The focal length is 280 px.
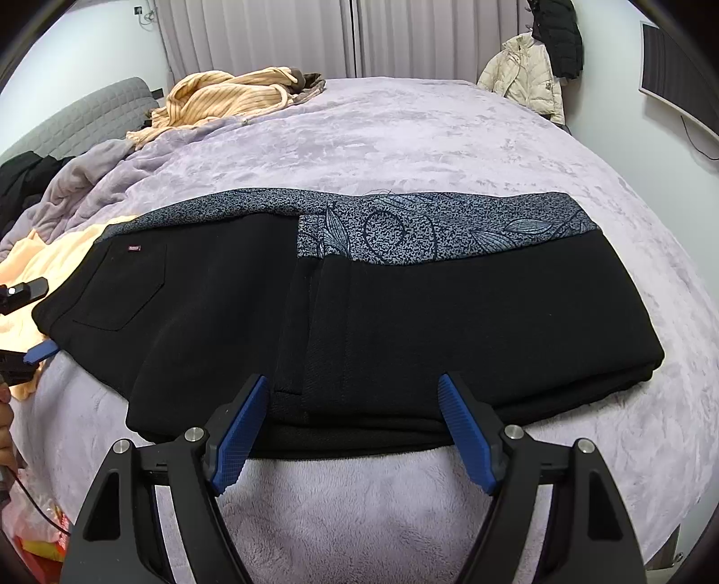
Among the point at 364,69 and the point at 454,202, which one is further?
the point at 364,69

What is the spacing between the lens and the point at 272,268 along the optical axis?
17.7cm

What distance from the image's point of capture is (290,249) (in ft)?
0.61

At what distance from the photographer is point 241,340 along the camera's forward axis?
0.471 feet

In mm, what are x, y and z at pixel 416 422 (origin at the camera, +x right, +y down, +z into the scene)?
(28, 50, 110)

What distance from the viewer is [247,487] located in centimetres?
10.4

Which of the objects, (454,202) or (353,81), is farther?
(353,81)

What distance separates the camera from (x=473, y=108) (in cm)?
53.5

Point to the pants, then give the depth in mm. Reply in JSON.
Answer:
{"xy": [360, 324], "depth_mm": 134}

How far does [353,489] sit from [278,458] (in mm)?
38

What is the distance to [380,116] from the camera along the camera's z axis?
1.427 feet

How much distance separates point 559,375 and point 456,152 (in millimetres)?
317

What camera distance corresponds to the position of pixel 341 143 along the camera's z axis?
13.88 inches

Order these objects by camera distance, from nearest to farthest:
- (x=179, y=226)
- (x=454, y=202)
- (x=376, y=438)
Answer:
(x=376, y=438) < (x=454, y=202) < (x=179, y=226)

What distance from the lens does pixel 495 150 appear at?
1.032ft

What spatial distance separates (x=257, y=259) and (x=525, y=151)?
1.343 feet

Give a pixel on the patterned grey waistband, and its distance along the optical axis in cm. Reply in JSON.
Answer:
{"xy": [405, 229], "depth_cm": 16.7}

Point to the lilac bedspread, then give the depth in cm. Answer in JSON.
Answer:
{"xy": [405, 135], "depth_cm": 36.1}

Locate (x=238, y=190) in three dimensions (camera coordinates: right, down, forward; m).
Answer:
(-0.102, -0.105, 0.219)

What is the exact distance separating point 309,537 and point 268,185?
331mm
